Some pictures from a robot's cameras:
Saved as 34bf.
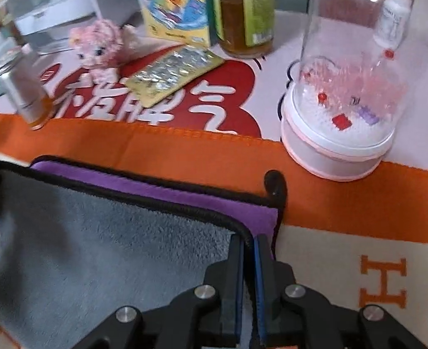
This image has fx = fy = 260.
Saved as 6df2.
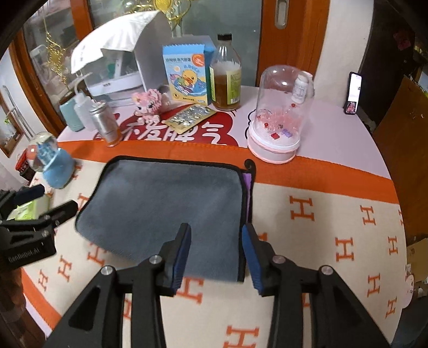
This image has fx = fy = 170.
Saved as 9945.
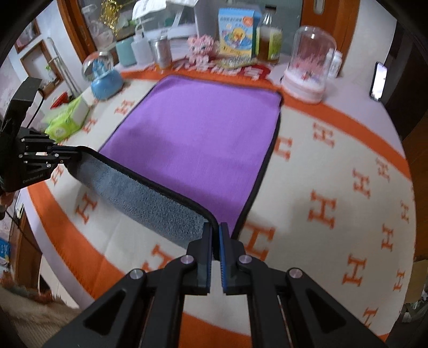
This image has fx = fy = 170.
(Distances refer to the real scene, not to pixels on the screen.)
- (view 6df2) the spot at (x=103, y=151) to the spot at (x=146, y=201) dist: 22cm
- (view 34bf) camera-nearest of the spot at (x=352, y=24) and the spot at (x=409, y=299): the spot at (x=352, y=24)
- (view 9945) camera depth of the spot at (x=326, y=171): 22cm
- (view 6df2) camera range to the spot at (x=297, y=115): 24cm
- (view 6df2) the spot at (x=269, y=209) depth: 26cm
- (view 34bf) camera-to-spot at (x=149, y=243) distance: 16cm
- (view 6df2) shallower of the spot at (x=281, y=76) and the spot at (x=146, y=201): the spot at (x=281, y=76)
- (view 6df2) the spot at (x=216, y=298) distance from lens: 18cm
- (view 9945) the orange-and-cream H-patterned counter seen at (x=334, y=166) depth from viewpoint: 22cm
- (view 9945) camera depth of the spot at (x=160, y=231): 16cm
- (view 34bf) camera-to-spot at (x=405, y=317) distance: 14cm
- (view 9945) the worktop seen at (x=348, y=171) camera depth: 21cm
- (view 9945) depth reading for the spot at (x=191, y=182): 22cm
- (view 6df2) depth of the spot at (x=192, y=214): 25cm
